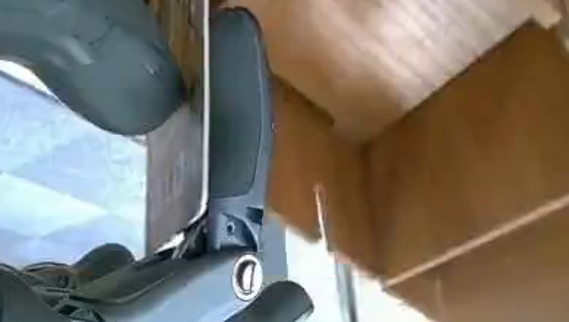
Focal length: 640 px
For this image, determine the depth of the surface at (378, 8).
186 mm
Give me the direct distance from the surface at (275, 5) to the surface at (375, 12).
29 mm
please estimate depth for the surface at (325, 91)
214 mm
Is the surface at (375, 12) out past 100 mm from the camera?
yes
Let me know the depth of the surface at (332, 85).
212 mm
